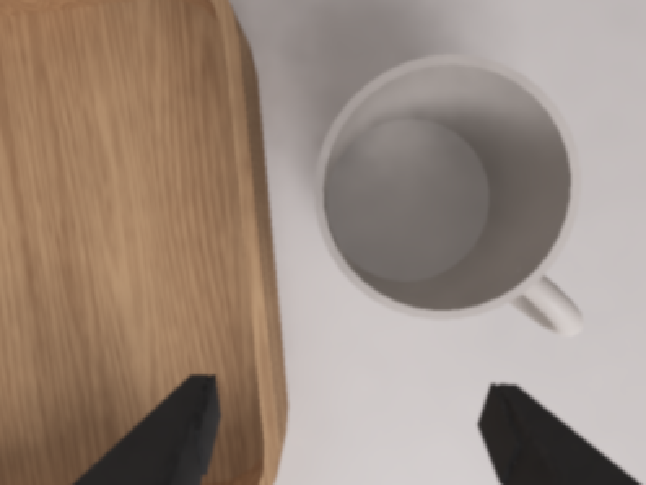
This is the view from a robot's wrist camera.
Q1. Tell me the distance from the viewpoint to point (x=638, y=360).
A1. 22.1 cm

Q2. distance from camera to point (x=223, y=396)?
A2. 22.2 cm

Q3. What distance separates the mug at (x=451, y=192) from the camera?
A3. 21.5 cm

